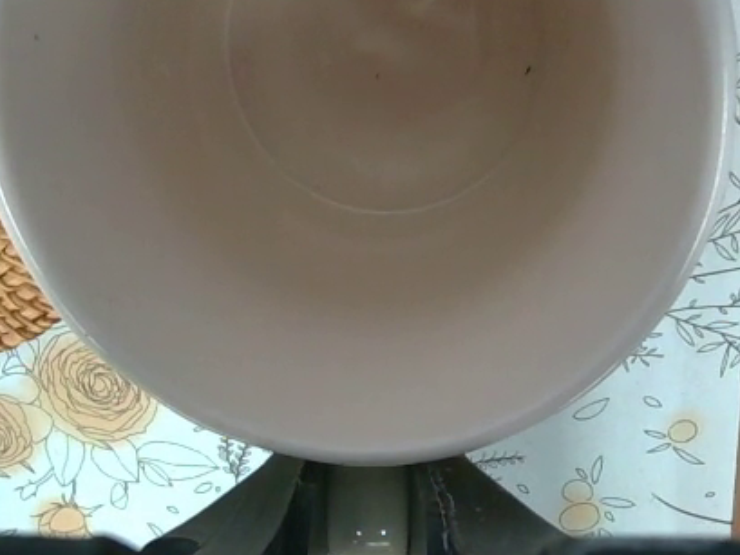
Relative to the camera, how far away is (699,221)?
0.276 feet

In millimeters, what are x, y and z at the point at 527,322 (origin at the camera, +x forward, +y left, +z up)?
(102, -23, -7)

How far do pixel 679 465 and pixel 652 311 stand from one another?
153mm

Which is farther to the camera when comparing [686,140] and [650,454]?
[650,454]

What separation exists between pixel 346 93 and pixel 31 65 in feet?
0.276

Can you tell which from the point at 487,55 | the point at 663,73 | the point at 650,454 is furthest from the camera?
the point at 650,454

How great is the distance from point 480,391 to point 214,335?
3.8 centimetres

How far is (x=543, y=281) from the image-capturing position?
106 mm

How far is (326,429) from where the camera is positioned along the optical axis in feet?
0.309

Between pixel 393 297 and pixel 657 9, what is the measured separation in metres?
0.058

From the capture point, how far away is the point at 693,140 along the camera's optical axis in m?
0.086

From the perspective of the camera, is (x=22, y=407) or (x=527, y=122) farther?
(x=22, y=407)

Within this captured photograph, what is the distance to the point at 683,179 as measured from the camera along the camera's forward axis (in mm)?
87

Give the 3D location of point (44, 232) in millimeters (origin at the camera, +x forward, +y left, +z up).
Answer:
(87, 40, 5)

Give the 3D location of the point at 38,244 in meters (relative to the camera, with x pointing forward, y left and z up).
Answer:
(0.086, 0.040, 0.004)

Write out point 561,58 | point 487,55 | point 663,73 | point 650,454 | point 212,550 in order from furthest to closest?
point 650,454
point 487,55
point 561,58
point 663,73
point 212,550

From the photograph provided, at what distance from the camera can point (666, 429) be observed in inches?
8.35

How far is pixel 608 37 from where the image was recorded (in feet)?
0.349

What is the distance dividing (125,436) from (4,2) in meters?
0.165

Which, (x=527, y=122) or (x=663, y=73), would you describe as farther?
(x=527, y=122)

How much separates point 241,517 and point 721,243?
16.3 cm

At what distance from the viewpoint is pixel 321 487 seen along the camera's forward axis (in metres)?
0.103

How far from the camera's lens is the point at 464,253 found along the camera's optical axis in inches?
5.18
